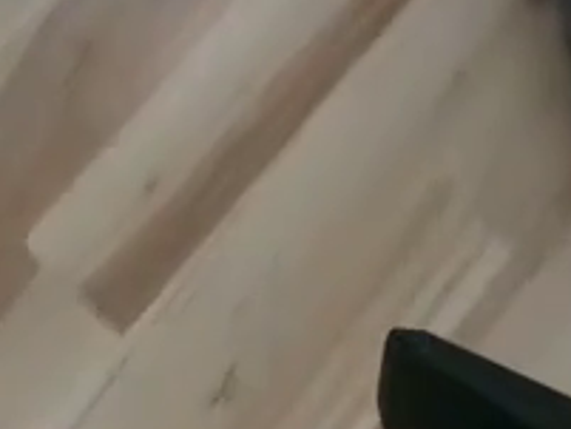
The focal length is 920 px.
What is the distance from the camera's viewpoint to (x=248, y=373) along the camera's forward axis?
307 mm

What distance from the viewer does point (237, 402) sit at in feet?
1.002

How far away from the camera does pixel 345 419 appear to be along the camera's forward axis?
1.057 ft

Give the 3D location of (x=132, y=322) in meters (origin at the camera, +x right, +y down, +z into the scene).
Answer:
(-0.049, 0.034, 0.290)

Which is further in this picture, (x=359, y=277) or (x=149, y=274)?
(x=359, y=277)

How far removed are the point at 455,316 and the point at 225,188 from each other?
9.6 cm

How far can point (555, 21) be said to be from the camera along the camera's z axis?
35.3cm

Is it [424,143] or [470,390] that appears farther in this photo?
[424,143]

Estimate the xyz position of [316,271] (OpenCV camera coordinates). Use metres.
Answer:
(0.009, 0.019, 0.316)

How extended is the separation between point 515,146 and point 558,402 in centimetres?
26.5

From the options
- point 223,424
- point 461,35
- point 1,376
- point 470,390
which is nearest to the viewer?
point 470,390

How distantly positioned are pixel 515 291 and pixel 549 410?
10.43 inches

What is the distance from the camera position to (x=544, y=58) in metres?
0.351

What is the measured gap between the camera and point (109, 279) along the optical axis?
286 millimetres

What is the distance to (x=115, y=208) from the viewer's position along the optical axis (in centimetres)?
28.6

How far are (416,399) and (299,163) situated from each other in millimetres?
213

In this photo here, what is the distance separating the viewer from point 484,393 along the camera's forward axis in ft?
0.303

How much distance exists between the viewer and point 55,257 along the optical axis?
279 millimetres

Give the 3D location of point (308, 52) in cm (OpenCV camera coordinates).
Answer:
(0.6, -5.4, 31.3)

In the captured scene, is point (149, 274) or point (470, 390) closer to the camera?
point (470, 390)

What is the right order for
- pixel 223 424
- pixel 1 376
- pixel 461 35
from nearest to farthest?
pixel 1 376 → pixel 223 424 → pixel 461 35

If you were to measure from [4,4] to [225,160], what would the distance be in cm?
8.6
